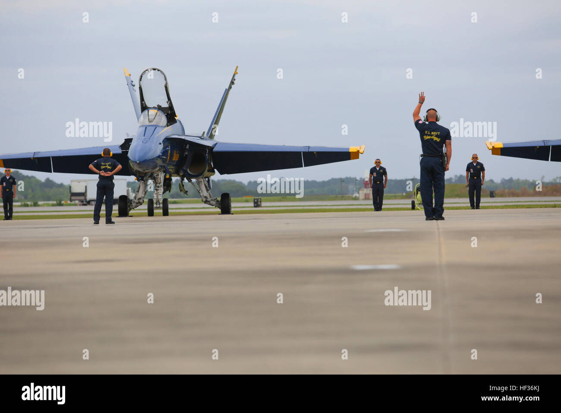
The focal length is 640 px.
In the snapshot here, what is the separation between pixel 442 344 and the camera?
3.50 meters

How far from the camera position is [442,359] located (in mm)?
3232

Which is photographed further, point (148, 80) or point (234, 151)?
point (234, 151)

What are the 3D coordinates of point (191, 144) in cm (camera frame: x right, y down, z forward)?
(-323, -224, 2334)

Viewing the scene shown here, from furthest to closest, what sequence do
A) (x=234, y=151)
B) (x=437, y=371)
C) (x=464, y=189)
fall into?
(x=464, y=189), (x=234, y=151), (x=437, y=371)

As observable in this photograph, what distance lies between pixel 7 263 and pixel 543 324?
582 cm

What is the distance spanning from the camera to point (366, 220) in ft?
47.9

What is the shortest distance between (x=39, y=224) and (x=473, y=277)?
1411 centimetres

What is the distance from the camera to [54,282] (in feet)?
18.7

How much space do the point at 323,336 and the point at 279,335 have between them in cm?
26

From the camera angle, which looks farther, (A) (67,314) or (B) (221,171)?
(B) (221,171)

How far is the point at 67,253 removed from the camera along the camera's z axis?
27.1 ft

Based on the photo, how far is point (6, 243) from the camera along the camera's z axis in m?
10.1

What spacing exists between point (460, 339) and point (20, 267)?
16.5 feet

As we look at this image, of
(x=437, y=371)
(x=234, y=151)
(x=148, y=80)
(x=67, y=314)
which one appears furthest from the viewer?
(x=234, y=151)

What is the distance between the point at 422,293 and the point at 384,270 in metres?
1.26

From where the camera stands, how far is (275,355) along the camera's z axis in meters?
3.35

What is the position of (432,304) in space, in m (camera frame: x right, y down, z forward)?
(1.07, 0.69, 4.52)

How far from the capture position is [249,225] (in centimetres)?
1390

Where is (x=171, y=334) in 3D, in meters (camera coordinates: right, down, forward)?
(-0.64, 0.75, 3.78)

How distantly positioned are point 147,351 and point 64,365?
0.42 meters

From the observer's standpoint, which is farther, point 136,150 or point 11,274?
point 136,150

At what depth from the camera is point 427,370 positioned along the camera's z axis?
3094 mm
